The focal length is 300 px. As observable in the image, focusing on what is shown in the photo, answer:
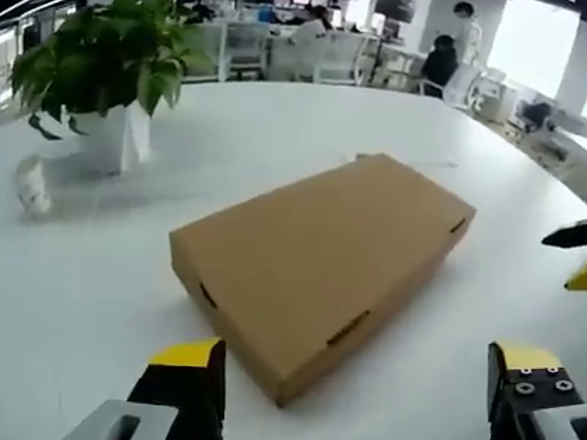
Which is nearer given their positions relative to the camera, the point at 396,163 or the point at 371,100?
the point at 396,163

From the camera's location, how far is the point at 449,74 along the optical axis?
2.755 meters

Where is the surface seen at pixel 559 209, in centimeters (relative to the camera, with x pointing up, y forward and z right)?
(2.8, 51.1, 64.8)

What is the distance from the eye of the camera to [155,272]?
1.025ft

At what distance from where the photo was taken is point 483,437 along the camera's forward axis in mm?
177

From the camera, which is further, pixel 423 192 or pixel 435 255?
pixel 423 192

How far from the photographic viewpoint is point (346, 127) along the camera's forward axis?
2.255 feet

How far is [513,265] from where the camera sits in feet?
1.175

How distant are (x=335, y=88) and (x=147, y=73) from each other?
799 mm

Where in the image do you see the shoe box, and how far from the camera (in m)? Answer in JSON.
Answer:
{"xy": [321, 258], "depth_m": 0.228}

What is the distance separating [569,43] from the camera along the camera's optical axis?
2606 mm

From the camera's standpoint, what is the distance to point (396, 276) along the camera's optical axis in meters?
0.218

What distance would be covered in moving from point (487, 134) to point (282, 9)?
18.257ft

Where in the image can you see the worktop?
(31,302)

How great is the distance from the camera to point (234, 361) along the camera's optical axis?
24.4cm

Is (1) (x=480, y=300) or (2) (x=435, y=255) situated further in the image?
(1) (x=480, y=300)

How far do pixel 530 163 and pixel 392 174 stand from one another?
747 millimetres

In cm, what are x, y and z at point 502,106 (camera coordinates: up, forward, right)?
(194.7, 374.9, 337.4)

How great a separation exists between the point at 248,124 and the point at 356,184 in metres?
0.413
